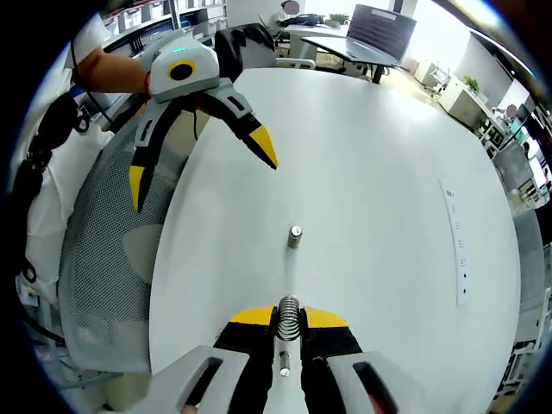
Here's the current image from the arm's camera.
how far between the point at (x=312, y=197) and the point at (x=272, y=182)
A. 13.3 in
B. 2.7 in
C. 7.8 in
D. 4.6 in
B.
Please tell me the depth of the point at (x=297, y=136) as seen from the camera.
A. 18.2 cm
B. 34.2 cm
B.
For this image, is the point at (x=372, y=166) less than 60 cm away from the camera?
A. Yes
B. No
A.
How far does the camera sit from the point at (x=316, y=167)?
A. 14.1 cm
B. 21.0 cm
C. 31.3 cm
C.
